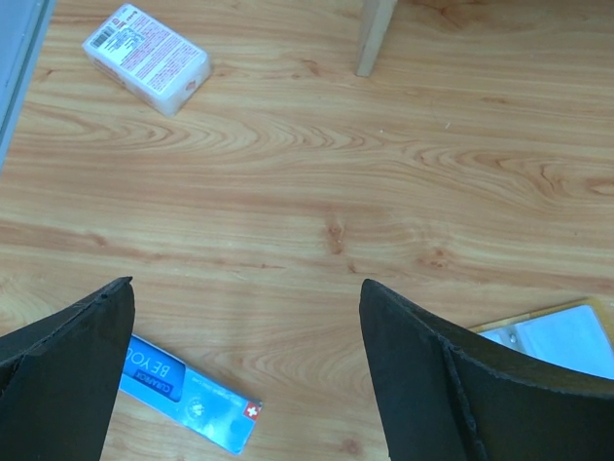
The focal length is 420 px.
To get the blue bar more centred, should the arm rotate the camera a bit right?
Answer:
No.
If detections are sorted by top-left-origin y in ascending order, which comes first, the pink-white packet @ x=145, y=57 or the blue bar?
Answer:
The pink-white packet.
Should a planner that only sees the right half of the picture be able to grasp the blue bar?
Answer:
No.
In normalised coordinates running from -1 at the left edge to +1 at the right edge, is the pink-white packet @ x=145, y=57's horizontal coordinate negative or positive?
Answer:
Negative.
